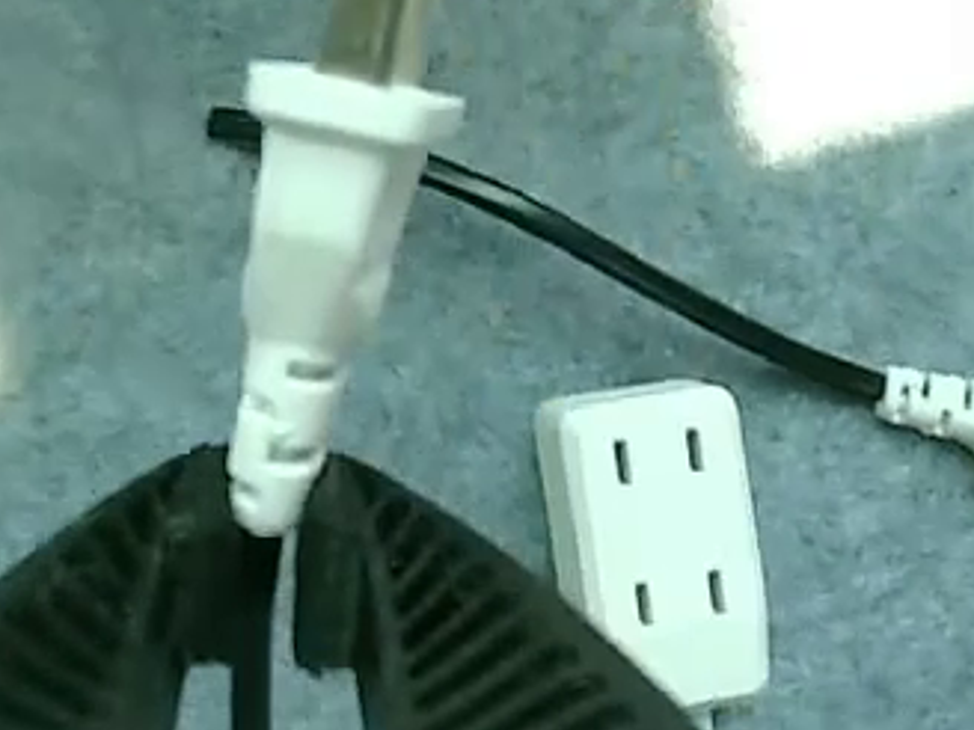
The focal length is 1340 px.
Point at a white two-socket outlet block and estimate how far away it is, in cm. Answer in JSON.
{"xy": [645, 467], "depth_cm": 21.2}
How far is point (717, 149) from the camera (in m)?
0.239
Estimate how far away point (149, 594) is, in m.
0.103
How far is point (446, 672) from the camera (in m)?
0.098
